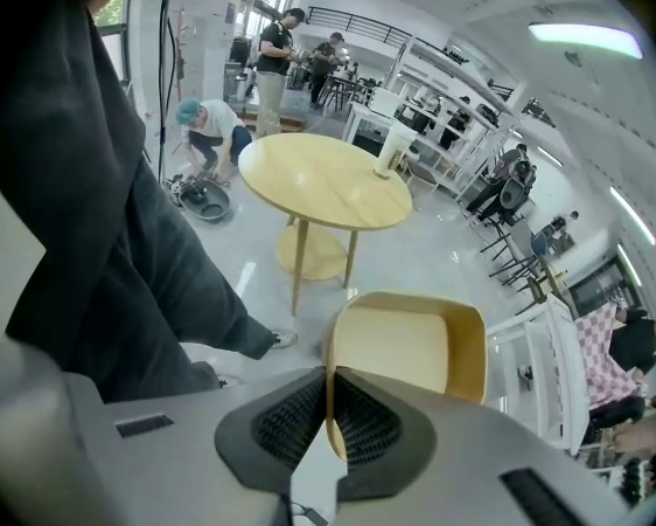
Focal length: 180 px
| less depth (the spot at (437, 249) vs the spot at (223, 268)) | spot at (223, 268) |
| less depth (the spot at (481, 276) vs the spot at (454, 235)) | spot at (481, 276) |
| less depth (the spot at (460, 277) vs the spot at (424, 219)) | spot at (460, 277) |
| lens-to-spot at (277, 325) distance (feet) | 3.1 |
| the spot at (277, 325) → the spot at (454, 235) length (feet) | 7.9 |
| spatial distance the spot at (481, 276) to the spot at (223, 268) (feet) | 8.7 |
